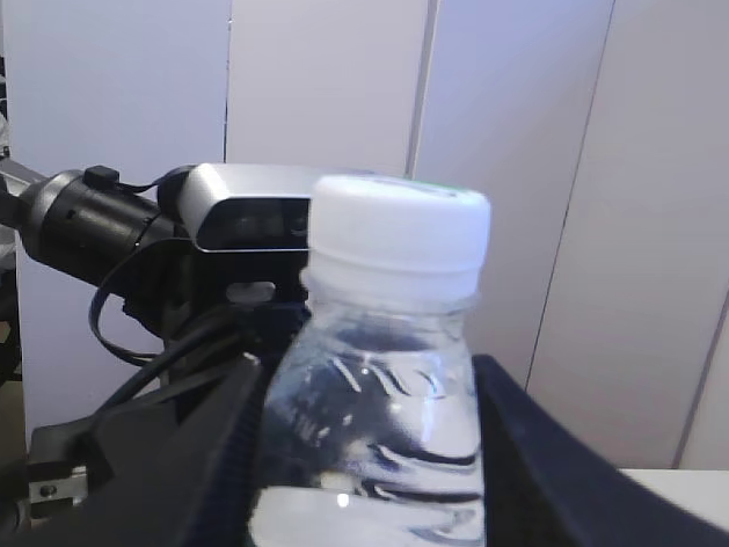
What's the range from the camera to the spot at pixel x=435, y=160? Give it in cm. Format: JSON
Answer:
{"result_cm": 121.7}
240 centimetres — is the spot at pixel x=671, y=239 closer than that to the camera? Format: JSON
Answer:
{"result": true}
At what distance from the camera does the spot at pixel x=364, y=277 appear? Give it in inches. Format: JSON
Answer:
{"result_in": 3.7}
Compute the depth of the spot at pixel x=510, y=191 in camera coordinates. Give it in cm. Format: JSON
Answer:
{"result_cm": 130.0}
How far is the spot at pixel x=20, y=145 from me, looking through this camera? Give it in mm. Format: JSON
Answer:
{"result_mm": 1057}
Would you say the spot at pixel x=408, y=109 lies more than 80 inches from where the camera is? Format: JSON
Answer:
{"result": false}
